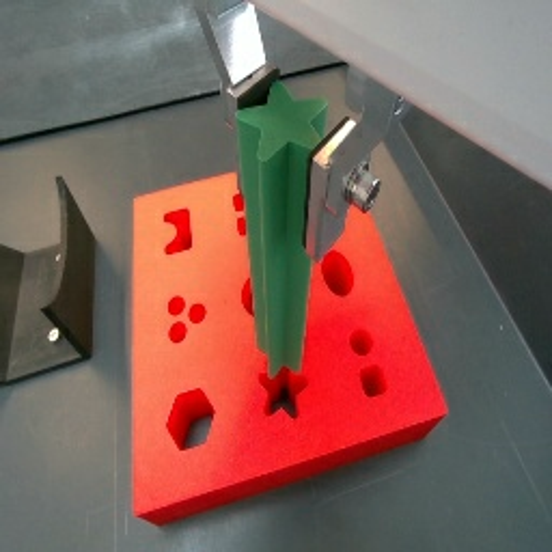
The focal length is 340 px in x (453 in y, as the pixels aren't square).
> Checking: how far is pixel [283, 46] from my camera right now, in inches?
That's 19.8in.
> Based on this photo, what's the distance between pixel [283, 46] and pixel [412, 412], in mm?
It comes to 431mm.
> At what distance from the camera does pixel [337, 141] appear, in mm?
Its depth is about 106mm.
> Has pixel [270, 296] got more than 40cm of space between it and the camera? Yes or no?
no
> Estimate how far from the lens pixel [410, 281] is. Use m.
It's 0.351m away.
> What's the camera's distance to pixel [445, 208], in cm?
The depth is 39.2cm.
